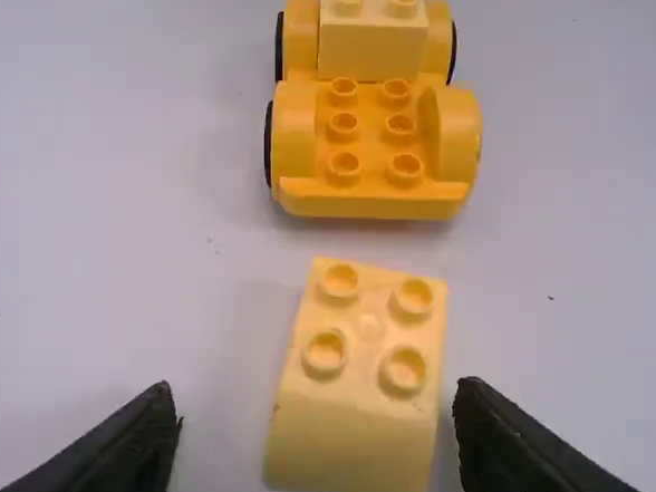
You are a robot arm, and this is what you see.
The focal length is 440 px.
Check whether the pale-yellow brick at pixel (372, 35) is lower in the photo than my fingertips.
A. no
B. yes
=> A
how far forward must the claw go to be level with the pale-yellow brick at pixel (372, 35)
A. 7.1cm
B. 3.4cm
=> A
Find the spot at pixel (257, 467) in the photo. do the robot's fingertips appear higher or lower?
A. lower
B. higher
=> B
